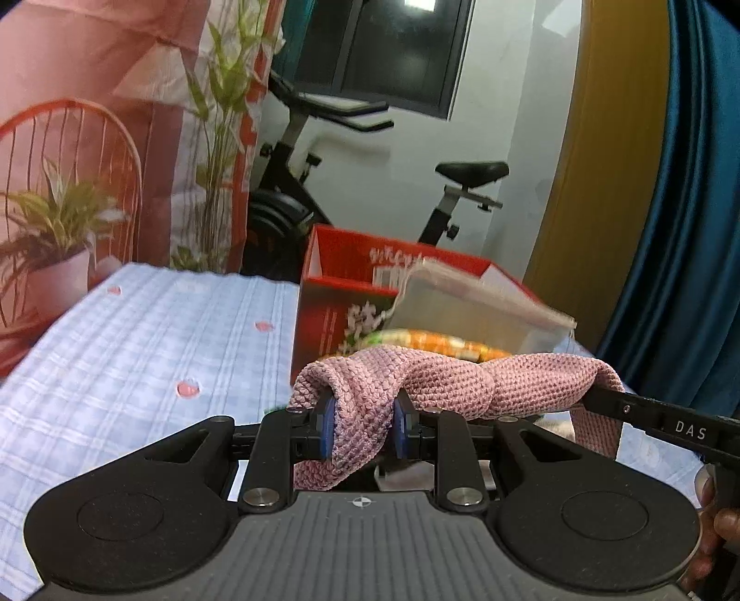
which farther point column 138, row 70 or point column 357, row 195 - point column 357, row 195
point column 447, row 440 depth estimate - 8.3 cm
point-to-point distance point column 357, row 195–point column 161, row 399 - 125.2 cm
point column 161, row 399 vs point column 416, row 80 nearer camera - point column 161, row 399
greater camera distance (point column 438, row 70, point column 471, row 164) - point column 438, row 70
